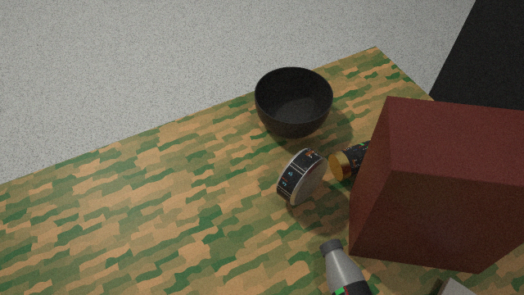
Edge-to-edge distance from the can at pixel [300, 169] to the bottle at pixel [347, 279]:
0.070m
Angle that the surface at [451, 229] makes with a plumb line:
0 degrees
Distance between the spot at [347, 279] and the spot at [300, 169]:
0.153m
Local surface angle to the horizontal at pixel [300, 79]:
81 degrees
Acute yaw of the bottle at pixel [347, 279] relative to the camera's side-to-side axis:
73 degrees
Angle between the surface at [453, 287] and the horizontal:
0 degrees
